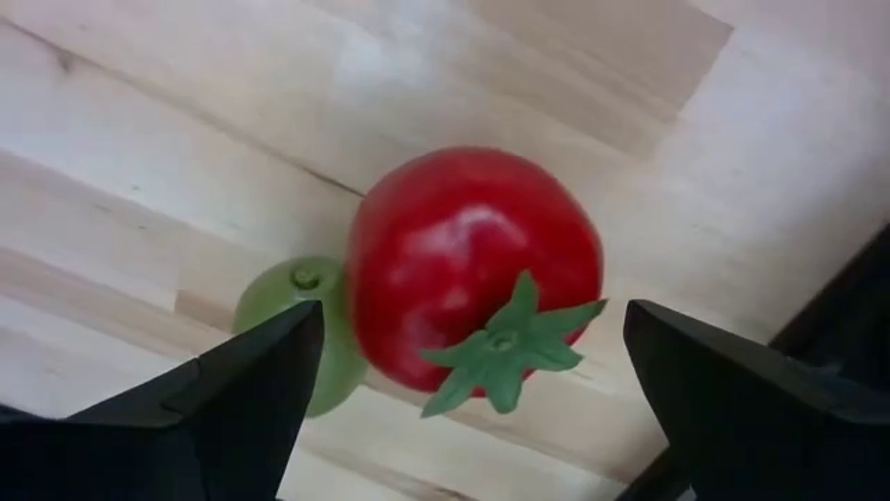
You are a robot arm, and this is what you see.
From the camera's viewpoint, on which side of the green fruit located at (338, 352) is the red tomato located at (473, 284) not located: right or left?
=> left
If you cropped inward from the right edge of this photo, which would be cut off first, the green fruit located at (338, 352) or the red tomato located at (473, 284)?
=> the red tomato
